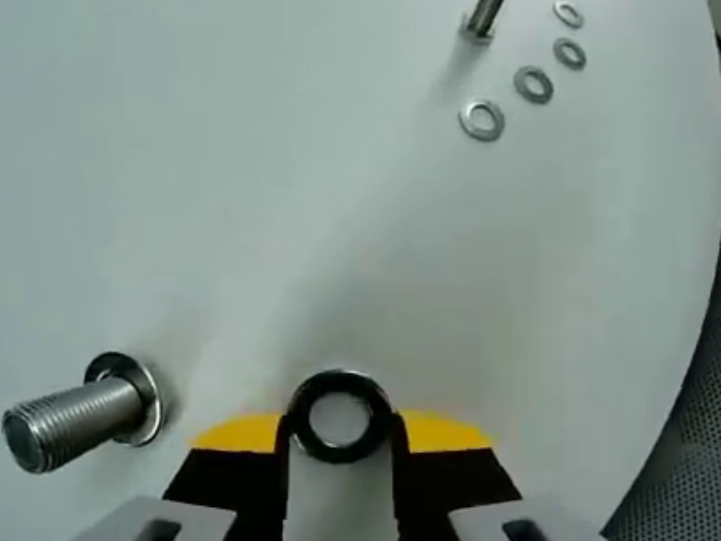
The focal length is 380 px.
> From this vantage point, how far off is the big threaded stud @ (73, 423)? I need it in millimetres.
That's 73mm.
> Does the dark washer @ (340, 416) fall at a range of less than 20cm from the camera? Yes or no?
yes
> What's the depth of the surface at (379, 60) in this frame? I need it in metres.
That's 0.137m.
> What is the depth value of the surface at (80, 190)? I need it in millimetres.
Somewhere near 127mm.
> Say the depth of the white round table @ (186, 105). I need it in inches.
Close to 5.2in.
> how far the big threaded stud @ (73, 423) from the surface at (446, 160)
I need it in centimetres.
Looks like 15.1cm.
